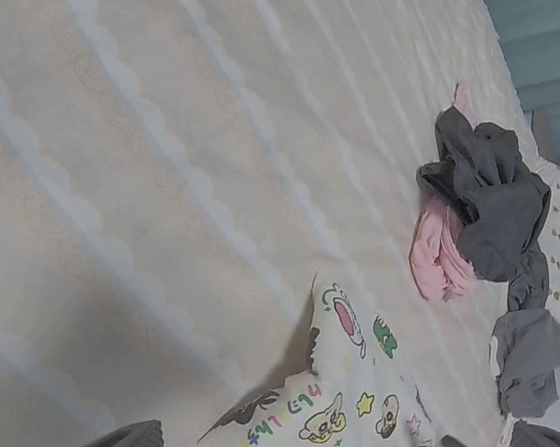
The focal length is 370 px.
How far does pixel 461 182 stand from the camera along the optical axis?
1.443 feet

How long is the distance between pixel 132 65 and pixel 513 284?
0.846m

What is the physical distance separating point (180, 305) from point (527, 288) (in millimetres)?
824

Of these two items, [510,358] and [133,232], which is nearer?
[133,232]

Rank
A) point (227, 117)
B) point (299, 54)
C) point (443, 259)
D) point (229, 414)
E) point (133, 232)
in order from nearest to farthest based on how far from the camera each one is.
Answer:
1. point (133, 232)
2. point (229, 414)
3. point (227, 117)
4. point (299, 54)
5. point (443, 259)

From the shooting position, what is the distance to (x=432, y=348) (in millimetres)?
469

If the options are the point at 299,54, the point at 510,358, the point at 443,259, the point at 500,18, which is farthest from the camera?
the point at 500,18

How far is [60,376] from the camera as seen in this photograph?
186mm

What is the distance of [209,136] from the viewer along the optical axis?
271 mm

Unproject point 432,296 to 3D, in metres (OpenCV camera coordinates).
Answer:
(0.200, 0.096, 0.459)

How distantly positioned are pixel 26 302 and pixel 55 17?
6.44 inches

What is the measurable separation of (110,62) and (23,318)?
159 mm

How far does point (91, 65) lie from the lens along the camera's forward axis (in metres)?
0.213

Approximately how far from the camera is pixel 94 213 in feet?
0.679

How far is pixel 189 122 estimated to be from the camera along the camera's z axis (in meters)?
0.260

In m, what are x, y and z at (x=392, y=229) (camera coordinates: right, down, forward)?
(0.132, 0.006, 0.425)

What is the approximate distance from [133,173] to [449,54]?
2.136ft

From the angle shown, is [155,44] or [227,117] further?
[227,117]

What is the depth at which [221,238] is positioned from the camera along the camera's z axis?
0.883ft

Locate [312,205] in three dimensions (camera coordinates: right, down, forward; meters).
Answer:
(0.029, -0.016, 0.336)

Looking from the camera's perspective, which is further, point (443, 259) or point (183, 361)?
point (443, 259)

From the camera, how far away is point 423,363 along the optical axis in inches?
17.77

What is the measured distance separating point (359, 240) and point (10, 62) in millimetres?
325
